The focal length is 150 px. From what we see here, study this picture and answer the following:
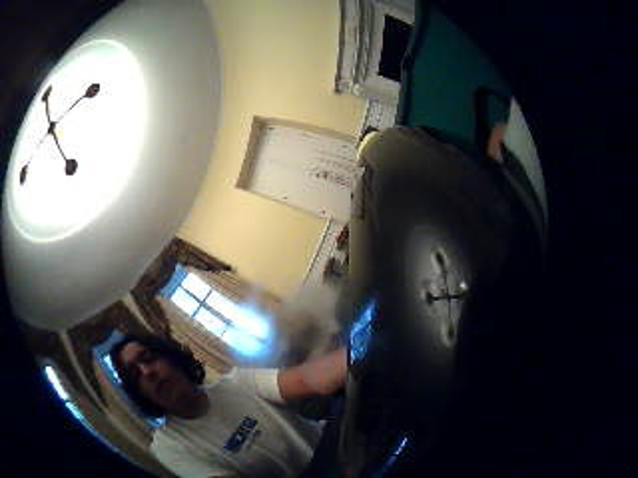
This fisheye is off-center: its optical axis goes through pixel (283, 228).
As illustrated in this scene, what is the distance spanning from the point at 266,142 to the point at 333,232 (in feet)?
7.126

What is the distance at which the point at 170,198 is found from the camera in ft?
8.761

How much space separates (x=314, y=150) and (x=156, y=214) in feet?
10.654

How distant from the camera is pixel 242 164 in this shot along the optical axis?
2.795 metres

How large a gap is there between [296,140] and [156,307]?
4.051m

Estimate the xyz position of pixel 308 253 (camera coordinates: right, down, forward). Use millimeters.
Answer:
(410, 413, 2469)

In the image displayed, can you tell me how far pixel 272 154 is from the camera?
280.8cm

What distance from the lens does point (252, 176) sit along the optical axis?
294.6 centimetres

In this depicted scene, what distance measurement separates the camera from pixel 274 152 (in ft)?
9.169

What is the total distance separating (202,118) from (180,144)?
2.361ft

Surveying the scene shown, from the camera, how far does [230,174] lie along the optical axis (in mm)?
2933

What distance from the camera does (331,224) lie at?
2.437 m

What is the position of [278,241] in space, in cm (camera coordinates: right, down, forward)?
(-7.8, 22.7, 260.3)

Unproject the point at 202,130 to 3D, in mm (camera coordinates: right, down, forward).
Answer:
(-1692, -2076, 2656)

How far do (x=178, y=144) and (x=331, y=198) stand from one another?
10.153 ft

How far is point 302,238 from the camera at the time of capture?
251.8cm

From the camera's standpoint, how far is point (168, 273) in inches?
95.18

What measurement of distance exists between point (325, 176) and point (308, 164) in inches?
15.48
